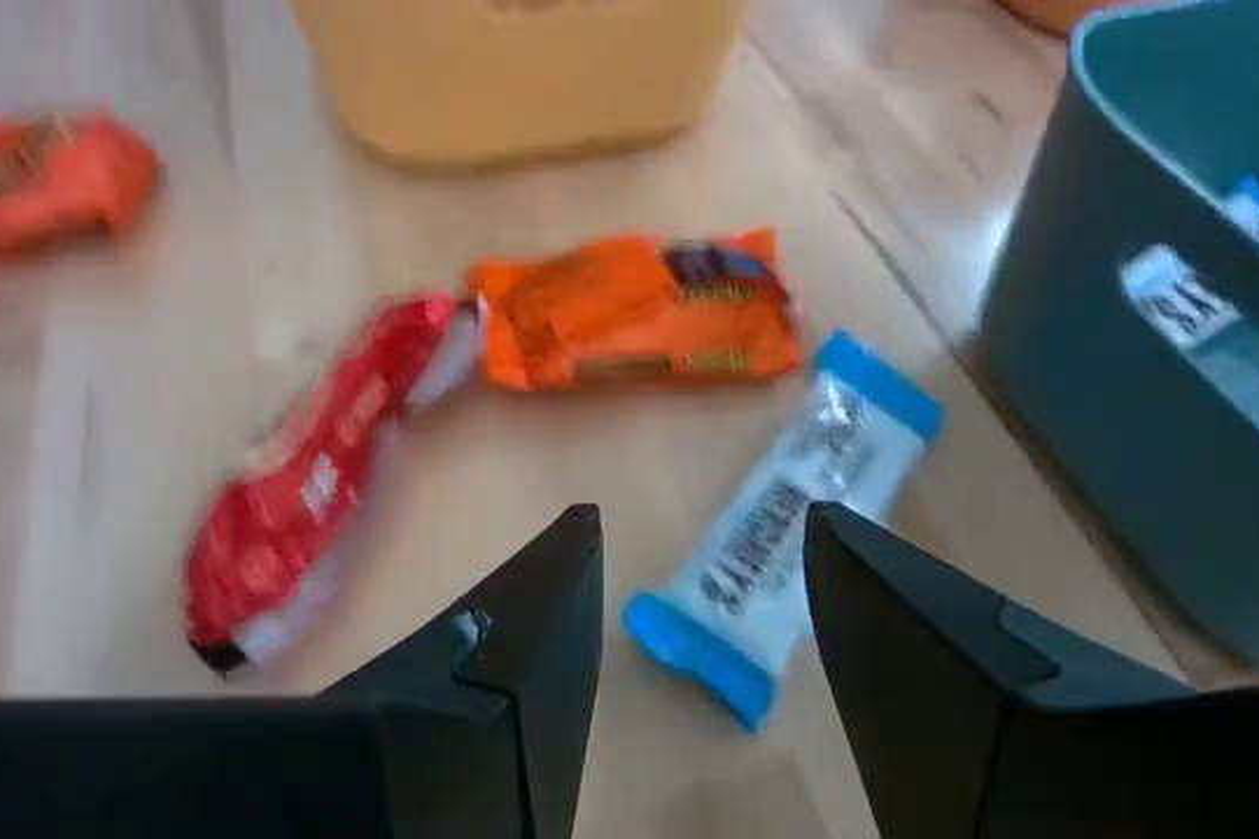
(1) Could you estimate how far the blue bar at (779, 553) is from the camera?
A. 14.9 cm
B. 7.9 cm
C. 28.0 cm
Solution: A
(2) How far away does the orange bar at (637, 313) sit from the point where this was shot?
A. 17.7 cm
B. 26.1 cm
Solution: A
(3) Compute the real length of the orange bar at (637, 313).
A. 7.4 cm
B. 15.5 cm
C. 3.6 cm
D. 1.7 cm
Solution: A
